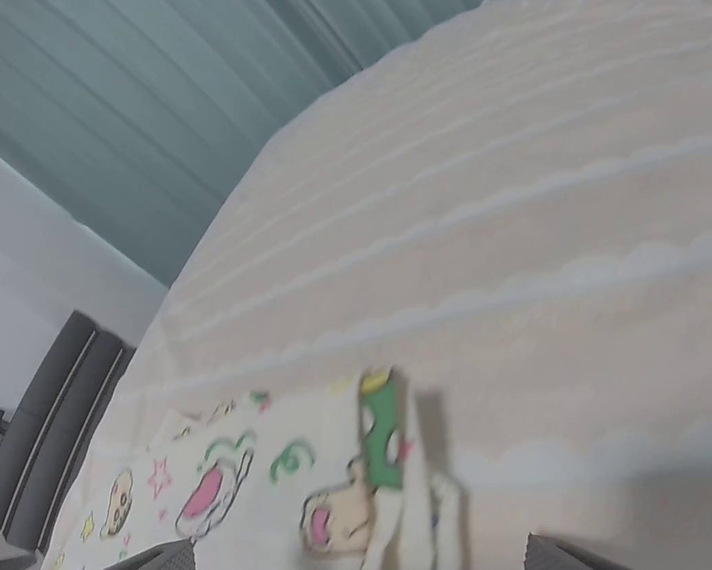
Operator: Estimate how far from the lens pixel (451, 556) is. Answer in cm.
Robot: Approximately 8.5 centimetres
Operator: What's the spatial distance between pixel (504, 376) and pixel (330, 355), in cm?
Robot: Approximately 10.2 centimetres
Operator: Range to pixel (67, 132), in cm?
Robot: Approximately 140.0 centimetres
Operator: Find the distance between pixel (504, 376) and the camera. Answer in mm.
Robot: Approximately 126 millimetres
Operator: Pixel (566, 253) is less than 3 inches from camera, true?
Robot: Nope
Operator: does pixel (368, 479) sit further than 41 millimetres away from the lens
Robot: Yep
